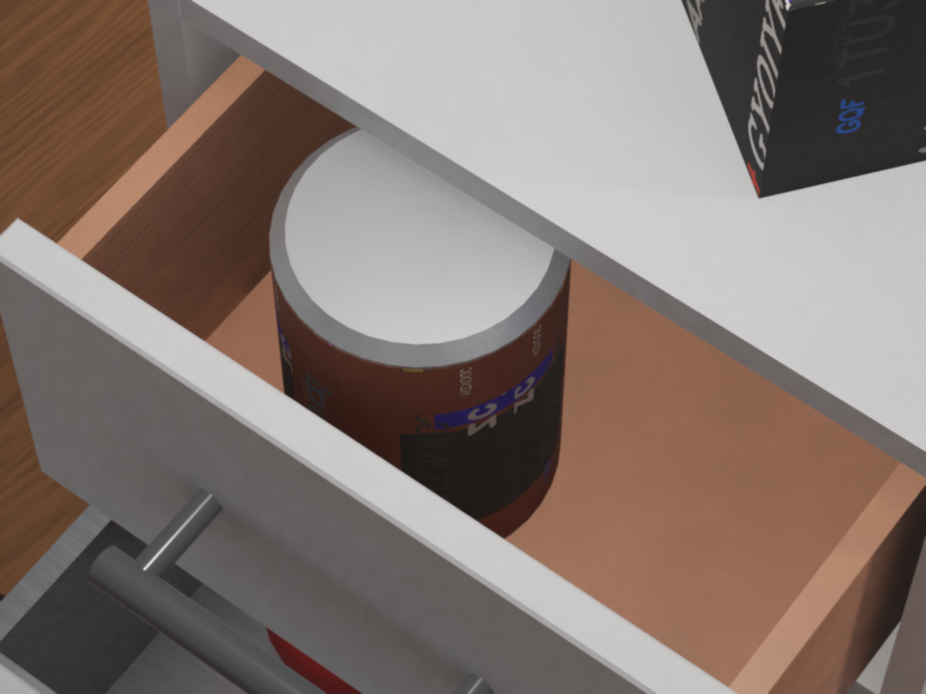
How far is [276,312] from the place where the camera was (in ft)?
2.396

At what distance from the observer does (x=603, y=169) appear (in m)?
0.704

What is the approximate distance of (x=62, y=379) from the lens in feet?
2.424

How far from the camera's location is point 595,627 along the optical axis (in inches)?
25.79

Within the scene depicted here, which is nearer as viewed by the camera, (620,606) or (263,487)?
(263,487)

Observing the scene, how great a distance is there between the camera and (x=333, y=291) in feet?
2.303

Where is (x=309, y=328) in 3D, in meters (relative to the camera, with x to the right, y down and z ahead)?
(-0.037, -0.005, 0.702)

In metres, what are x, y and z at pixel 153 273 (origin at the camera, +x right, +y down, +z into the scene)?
(-0.082, -0.019, 0.771)

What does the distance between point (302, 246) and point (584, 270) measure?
0.482 ft

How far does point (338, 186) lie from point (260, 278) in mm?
120

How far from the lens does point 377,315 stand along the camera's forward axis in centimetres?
69.8

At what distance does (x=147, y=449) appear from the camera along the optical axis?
73.8 cm

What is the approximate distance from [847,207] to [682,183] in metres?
0.040

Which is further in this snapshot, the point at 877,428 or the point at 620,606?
the point at 620,606

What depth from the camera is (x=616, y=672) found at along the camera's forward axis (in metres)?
0.650

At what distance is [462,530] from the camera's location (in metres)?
0.668

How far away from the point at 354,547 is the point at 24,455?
0.581 m

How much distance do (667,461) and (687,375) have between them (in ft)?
0.093

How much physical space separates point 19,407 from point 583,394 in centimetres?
50.5

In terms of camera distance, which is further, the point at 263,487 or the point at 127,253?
the point at 127,253

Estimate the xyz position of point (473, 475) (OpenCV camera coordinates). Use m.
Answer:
(0.003, 0.033, 0.746)
